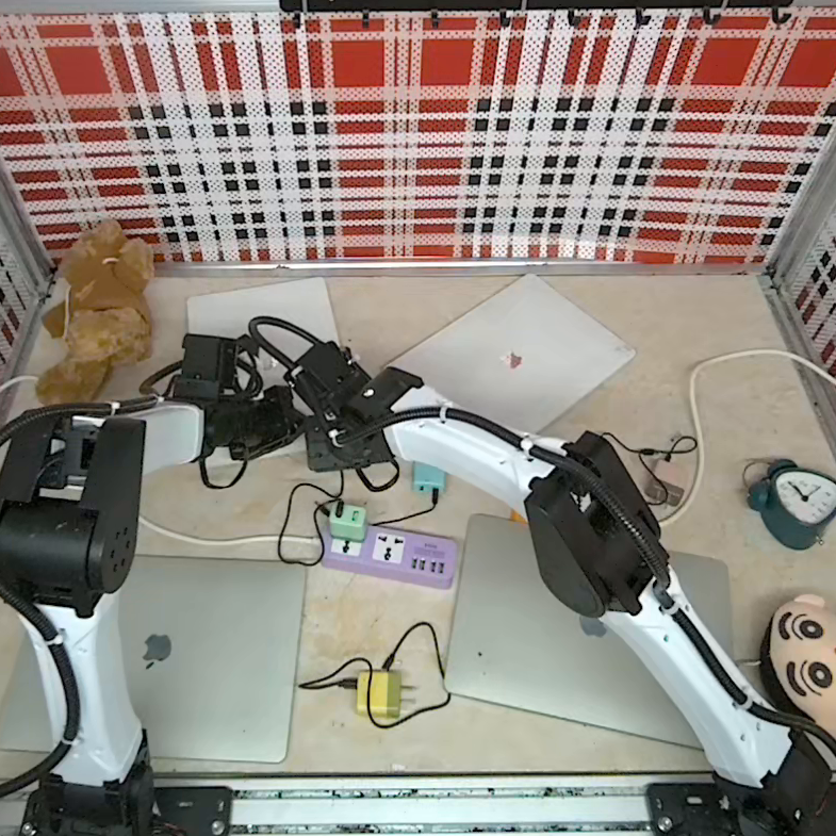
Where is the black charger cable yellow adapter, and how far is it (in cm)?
(381, 699), 80.6 cm
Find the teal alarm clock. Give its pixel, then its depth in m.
(793, 504), 0.928 m
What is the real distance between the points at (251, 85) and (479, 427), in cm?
60.0
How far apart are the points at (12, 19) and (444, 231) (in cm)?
67.3
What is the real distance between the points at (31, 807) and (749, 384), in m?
1.00
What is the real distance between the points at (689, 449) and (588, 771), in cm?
41.5
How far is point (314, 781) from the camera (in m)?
0.79
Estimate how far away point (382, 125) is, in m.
1.09
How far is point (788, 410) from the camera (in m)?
1.07
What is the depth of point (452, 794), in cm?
78.4
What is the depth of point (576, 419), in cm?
105.1
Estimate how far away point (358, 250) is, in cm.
127.2
